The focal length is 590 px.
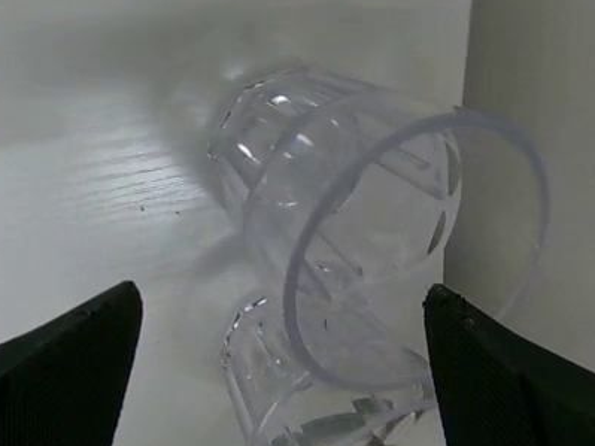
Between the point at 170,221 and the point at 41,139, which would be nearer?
the point at 41,139

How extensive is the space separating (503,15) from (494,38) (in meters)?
0.01

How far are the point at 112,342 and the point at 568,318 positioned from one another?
21.2 cm

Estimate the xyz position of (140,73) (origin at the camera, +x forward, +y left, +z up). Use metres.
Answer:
(0.185, 0.050, 0.047)

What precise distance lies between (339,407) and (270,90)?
0.18 meters

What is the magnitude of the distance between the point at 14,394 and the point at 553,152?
0.23 m

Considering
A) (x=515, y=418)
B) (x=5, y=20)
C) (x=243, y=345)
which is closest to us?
(x=515, y=418)

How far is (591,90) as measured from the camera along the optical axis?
8.68 inches

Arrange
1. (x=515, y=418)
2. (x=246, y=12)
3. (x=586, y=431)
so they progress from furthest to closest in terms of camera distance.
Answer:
(x=246, y=12) → (x=515, y=418) → (x=586, y=431)

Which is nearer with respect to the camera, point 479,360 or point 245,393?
point 479,360

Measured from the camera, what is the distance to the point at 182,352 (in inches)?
9.68

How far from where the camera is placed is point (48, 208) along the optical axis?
193 millimetres

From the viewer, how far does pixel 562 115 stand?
236 millimetres

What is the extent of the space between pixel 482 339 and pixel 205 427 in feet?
0.65

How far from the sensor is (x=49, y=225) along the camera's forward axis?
19.6cm

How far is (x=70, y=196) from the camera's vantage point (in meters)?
0.20

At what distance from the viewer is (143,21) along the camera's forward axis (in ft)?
0.58

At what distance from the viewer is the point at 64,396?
10.4 centimetres

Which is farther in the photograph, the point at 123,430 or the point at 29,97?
the point at 123,430

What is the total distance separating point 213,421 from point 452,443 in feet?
0.57

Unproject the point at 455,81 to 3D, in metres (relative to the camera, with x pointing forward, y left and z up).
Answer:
(0.241, -0.065, 0.059)

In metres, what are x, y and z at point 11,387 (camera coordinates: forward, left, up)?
(0.086, 0.042, -0.024)

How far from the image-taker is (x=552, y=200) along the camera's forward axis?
25.3cm
